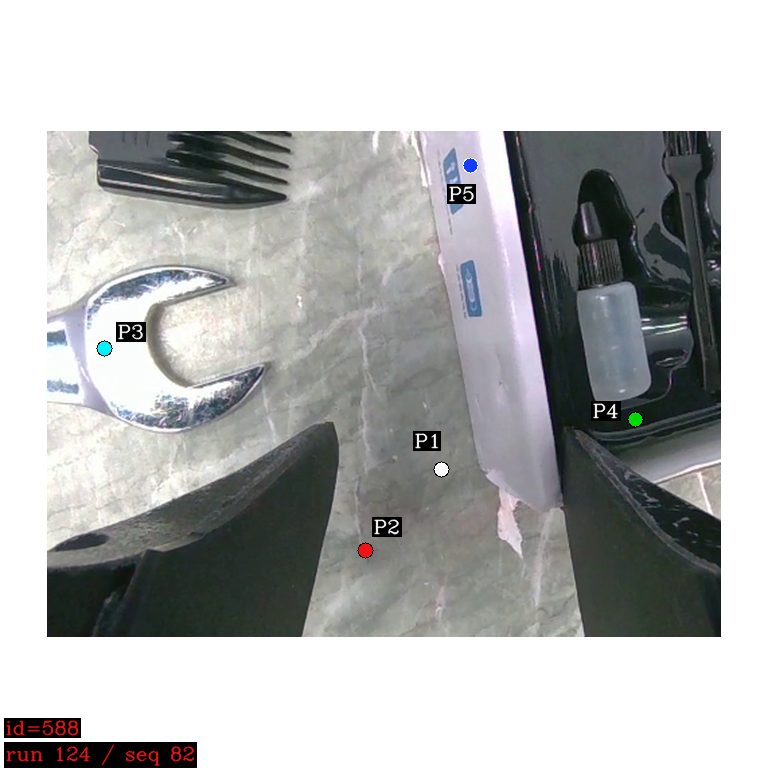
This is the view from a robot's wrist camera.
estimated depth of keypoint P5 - 148 mm
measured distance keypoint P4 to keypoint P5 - 81 mm
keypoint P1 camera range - 198 mm
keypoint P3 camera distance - 172 mm
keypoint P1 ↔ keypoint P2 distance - 37 mm
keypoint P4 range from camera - 152 mm
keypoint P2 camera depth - 196 mm
